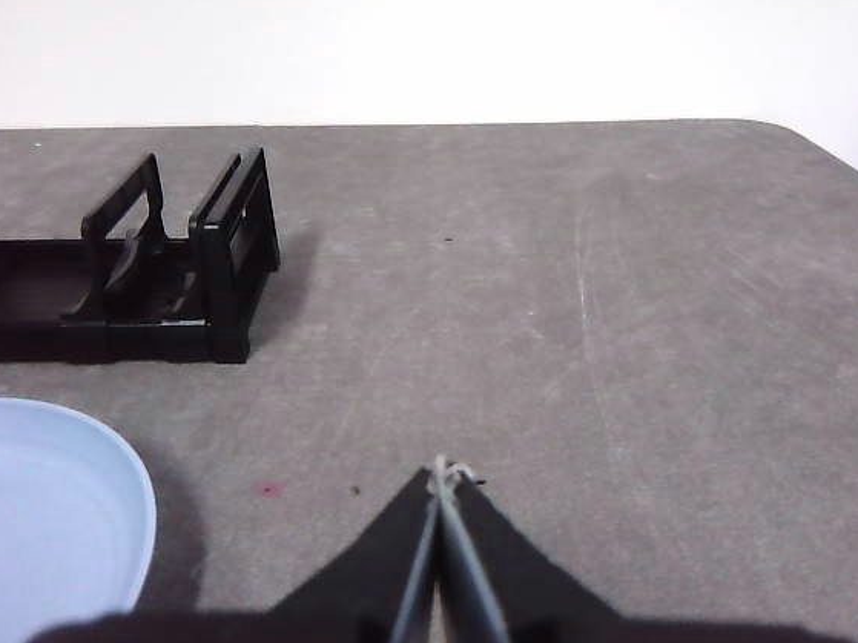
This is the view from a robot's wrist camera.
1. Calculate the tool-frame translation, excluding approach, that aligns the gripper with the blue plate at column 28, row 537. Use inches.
Shift 6.3 inches to the left and 3.6 inches down.
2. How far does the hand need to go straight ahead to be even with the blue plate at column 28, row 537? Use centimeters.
10.7 centimeters.
